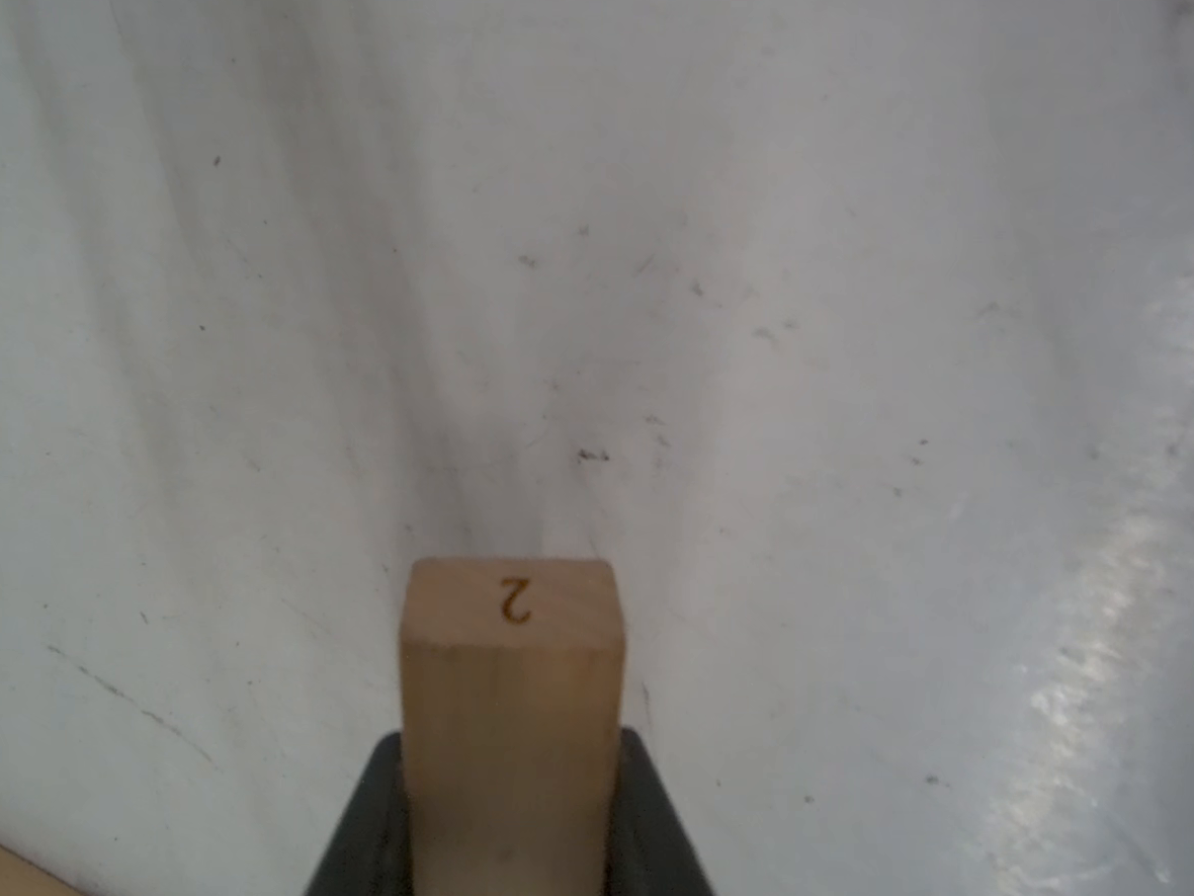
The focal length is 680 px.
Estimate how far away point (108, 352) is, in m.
0.15
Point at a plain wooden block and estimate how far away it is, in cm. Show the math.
Position in the image: (512, 628)
Endpoints: (404, 774), (615, 774)
Span in pixels = 615 - 404 = 211 px
Real span ~ 2.4 cm
Depth = focal length * real span / span in pixels = 680 * 2.4 / 211 = 7.7 cm
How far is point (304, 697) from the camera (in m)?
0.16
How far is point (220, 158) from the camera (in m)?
0.13
